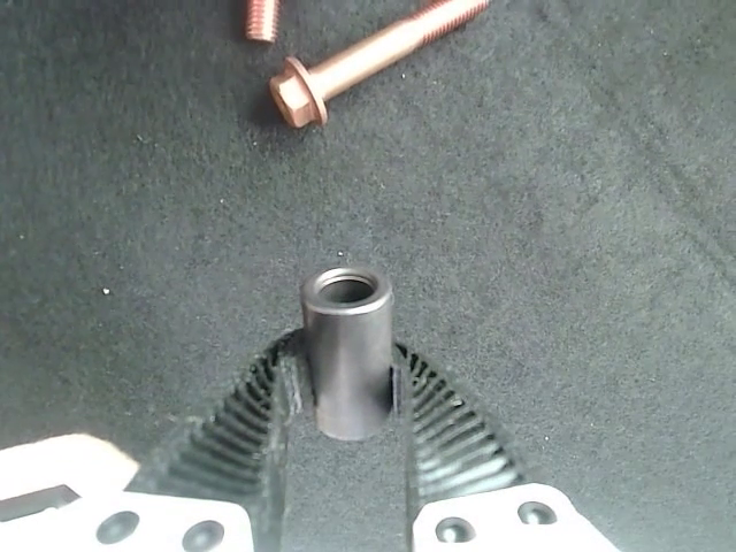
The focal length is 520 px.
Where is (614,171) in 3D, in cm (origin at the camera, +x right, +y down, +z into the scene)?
(9.5, -3.6, 19.8)

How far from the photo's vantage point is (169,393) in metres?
0.173

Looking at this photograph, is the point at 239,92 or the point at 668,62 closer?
the point at 239,92

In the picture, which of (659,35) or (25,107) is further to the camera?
(659,35)

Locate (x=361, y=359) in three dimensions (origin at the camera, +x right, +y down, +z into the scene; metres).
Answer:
(0.000, 0.019, 0.109)

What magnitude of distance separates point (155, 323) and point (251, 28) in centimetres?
9.7

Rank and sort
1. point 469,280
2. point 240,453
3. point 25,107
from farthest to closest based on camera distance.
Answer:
point 469,280
point 25,107
point 240,453

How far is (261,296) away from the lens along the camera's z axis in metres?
0.176

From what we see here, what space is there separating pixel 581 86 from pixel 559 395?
11.8cm

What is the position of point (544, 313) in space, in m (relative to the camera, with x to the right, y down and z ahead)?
(0.070, 0.017, 0.201)

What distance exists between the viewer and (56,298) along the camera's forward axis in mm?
161

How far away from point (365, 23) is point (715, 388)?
208 mm

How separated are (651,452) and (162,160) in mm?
225

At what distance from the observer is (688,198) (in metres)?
0.208

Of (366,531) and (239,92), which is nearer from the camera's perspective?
(239,92)

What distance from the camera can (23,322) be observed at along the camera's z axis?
160 millimetres

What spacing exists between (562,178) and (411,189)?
0.058 m

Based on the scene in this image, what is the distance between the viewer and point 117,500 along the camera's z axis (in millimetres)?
76

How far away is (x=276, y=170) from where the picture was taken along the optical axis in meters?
0.171

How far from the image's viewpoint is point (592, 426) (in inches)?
8.45

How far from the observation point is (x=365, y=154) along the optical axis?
0.579 ft

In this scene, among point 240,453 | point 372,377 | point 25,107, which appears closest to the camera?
point 240,453

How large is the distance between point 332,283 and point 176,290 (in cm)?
7.8
